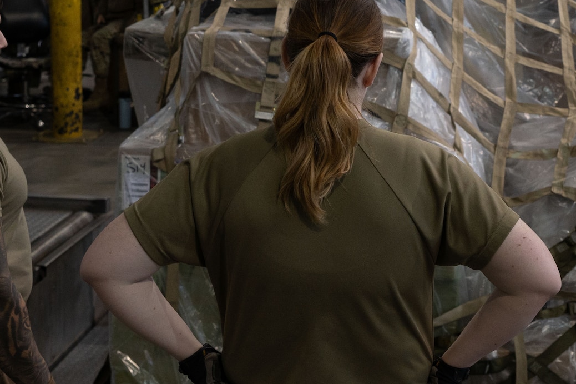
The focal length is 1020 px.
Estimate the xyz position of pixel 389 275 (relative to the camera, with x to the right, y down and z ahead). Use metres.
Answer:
(0.18, 0.15, 1.83)

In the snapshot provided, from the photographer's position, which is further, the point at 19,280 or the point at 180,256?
the point at 19,280

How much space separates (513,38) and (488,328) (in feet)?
8.04

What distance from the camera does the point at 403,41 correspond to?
374 centimetres

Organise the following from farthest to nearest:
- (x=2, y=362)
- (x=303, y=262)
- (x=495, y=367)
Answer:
(x=495, y=367) → (x=2, y=362) → (x=303, y=262)

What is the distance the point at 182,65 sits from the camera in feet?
12.7

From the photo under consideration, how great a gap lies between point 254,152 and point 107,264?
0.36 meters

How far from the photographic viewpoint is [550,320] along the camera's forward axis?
3.58 metres

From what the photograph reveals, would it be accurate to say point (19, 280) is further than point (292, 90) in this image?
Yes

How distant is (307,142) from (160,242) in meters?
0.35

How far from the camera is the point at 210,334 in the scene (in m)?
3.72

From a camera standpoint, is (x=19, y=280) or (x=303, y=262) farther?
(x=19, y=280)

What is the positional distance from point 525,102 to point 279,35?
1.18m

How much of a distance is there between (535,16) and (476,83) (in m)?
1.03

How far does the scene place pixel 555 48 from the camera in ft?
15.7

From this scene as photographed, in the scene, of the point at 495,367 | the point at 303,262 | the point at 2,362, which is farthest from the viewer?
the point at 495,367

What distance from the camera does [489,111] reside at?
4313mm

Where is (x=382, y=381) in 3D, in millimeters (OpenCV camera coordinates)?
(177, 355, 1918)

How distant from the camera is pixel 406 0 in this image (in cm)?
407

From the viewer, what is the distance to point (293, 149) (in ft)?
6.00

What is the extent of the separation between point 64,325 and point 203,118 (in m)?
1.67

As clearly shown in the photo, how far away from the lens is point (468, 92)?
4.35 meters

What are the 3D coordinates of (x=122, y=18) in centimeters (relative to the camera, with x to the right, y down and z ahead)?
(-154, -162, 970)
